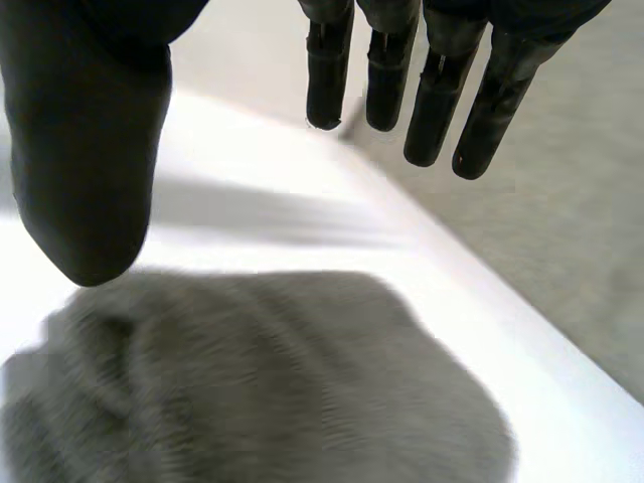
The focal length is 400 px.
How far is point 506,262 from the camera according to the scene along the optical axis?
652 mm

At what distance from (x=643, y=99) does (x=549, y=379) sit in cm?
39.9

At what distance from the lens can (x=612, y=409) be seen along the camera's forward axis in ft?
1.57

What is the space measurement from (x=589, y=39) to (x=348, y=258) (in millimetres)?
489

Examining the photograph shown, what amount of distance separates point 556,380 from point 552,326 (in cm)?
14.0

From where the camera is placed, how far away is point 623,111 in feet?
1.80

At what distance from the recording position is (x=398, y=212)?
0.70 metres

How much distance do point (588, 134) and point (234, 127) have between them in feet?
1.77

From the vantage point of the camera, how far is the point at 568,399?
455 millimetres

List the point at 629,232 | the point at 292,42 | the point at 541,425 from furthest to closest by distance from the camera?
the point at 292,42 > the point at 629,232 > the point at 541,425

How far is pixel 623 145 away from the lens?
0.55 meters

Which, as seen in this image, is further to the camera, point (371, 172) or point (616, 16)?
point (371, 172)

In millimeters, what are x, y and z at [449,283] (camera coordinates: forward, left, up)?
(560, -185, -64)

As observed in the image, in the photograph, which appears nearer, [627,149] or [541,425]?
[541,425]

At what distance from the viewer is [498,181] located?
26.29 inches

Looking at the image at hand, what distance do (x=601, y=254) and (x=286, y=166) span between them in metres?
0.48

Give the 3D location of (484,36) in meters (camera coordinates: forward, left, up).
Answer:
(0.694, -0.293, 0.356)

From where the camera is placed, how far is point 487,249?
0.68 meters

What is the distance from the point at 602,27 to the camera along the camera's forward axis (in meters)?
0.57

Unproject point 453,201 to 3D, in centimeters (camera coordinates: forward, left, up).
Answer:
(72.6, -24.7, 6.7)

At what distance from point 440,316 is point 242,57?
0.54m

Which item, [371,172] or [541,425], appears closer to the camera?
[541,425]

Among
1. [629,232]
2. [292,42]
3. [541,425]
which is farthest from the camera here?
[292,42]
